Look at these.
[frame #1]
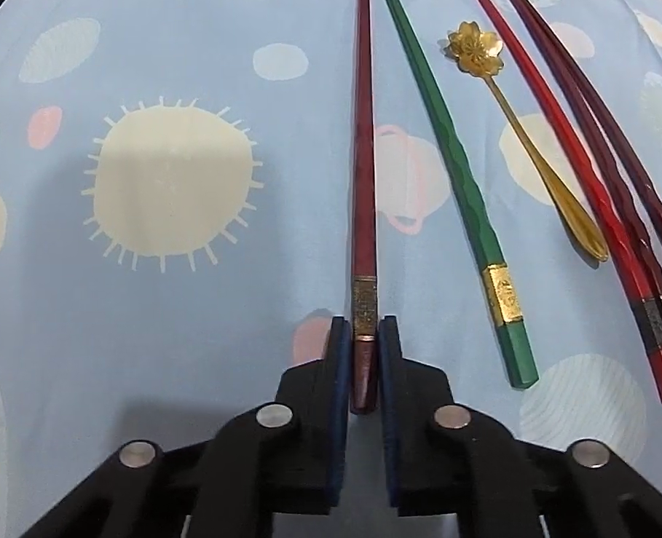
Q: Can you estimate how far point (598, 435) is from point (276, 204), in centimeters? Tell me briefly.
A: Around 13.1 cm, point to point.
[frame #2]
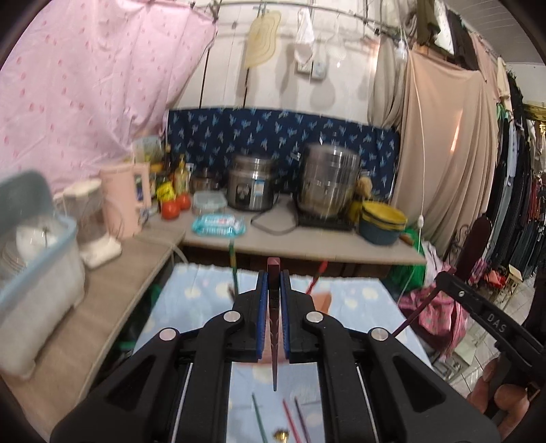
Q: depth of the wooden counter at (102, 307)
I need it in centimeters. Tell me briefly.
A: 33.2 cm or so.
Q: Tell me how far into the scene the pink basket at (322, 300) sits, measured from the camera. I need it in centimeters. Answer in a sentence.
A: I'd estimate 39.3 cm.
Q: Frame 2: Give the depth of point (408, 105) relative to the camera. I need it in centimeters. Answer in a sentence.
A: I'd estimate 91.6 cm.
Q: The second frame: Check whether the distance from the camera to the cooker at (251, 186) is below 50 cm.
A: no
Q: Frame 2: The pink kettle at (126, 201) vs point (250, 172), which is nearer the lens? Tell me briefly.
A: The pink kettle at (126, 201), by the look of it.
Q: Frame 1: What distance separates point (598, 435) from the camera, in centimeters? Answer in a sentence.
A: I'd estimate 11.9 cm.
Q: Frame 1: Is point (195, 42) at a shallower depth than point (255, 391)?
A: no
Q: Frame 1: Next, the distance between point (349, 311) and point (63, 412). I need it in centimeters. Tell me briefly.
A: About 9.6 cm, straight-line.
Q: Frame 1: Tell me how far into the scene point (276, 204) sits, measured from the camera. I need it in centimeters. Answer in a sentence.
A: The camera is 14.6 cm from point (276, 204).
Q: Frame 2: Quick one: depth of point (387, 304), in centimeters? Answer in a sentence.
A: It's about 56.1 cm away.
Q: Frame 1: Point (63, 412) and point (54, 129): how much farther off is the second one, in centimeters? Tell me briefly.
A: 3.9 cm.
